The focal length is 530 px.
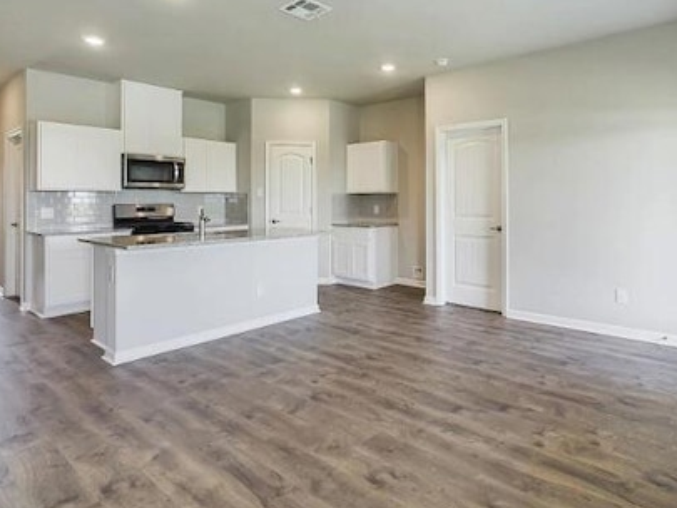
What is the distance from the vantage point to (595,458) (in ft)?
7.73

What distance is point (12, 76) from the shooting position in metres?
6.42

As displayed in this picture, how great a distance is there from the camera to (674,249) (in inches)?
166

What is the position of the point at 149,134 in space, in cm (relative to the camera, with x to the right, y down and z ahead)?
(-232, -147, 678)

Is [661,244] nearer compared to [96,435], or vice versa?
[96,435]

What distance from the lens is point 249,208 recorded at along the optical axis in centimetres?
783

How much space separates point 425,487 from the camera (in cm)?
218

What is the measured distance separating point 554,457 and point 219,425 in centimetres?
172

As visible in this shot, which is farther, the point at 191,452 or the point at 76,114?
the point at 76,114

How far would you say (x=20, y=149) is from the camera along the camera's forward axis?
6347 mm

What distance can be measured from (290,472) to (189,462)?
49 centimetres

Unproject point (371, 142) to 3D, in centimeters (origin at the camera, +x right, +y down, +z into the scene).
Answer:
(50, -159, 765)

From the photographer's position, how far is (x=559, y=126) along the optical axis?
195 inches

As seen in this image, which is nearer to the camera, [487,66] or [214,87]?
[487,66]

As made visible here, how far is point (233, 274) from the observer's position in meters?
4.86

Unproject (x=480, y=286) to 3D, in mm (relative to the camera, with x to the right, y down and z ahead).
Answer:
(1603, 369, 5839)

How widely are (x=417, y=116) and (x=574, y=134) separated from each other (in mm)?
2900

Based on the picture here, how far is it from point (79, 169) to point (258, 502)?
512cm

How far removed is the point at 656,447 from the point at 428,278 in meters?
3.87

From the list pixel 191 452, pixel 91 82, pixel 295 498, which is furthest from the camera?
pixel 91 82

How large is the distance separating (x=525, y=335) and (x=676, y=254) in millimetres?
1398

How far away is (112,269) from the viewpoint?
410cm

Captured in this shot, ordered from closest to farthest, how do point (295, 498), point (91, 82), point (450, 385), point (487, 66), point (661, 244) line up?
point (295, 498) < point (450, 385) < point (661, 244) < point (487, 66) < point (91, 82)
